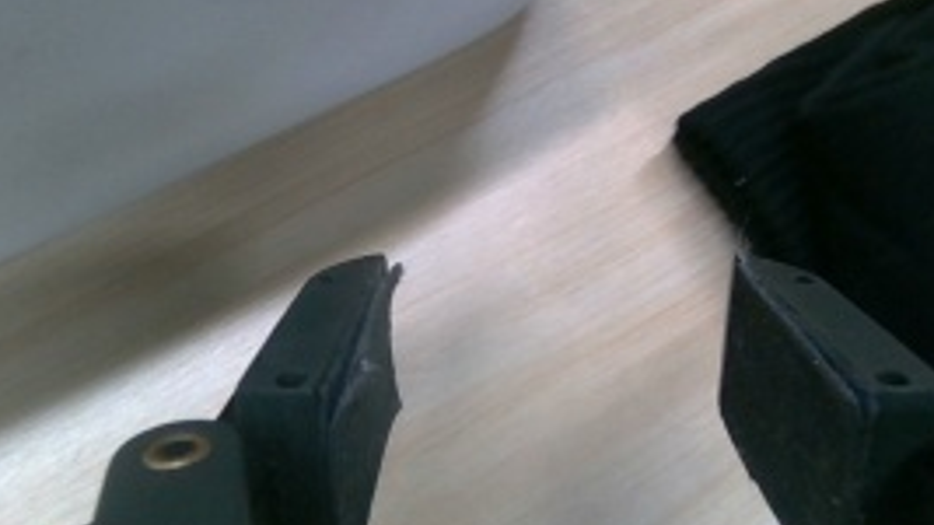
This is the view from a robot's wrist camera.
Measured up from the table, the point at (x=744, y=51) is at 0 inches.
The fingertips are 1 inch off the table.
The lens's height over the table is 5 inches.
